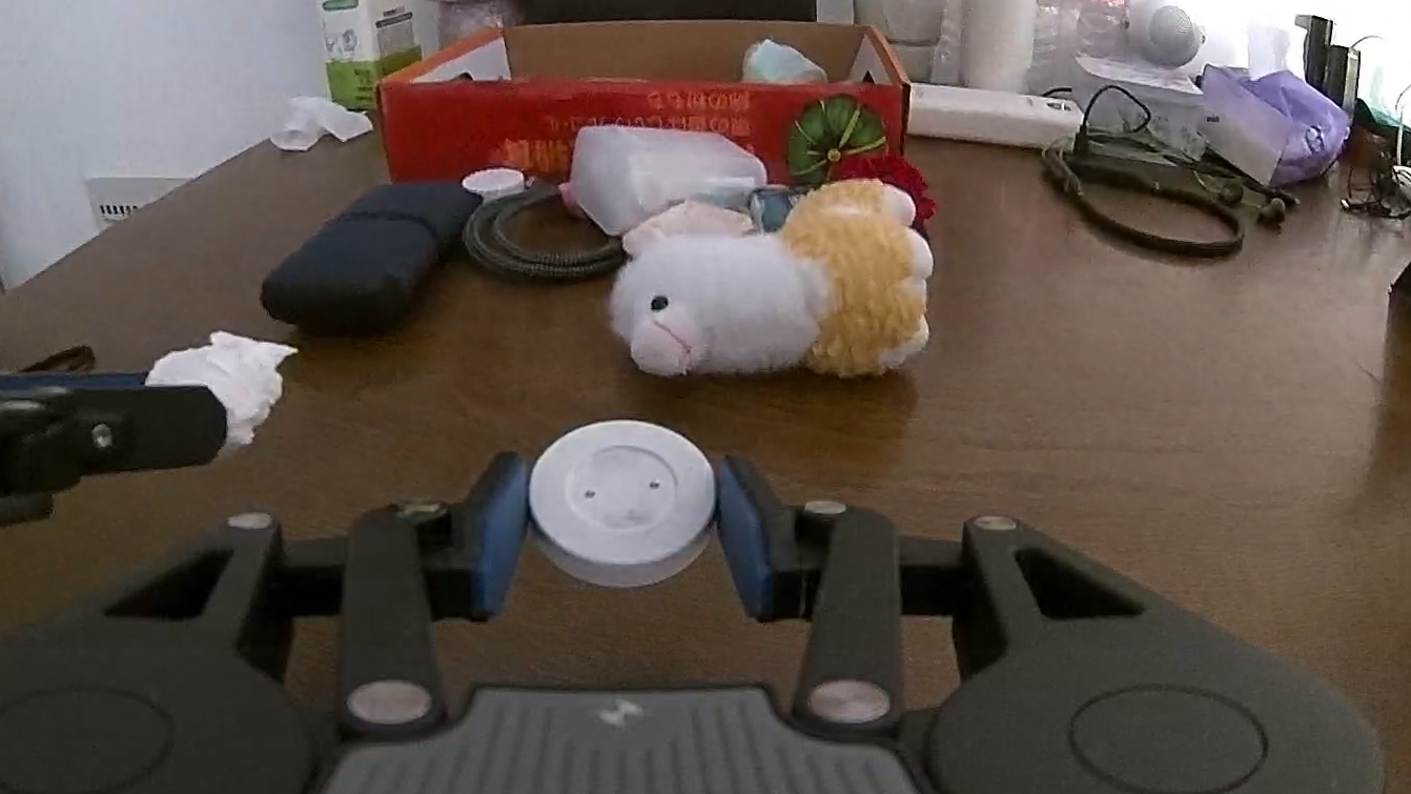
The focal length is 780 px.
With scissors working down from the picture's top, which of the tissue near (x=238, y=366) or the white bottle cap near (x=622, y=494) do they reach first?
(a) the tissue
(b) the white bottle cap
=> a
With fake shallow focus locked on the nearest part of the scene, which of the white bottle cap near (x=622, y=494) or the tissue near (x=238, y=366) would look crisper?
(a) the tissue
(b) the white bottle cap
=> b
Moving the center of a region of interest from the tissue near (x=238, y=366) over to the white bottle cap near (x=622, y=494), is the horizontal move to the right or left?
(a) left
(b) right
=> b
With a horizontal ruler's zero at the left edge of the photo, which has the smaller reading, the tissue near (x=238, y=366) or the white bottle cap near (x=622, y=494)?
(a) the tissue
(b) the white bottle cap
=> a
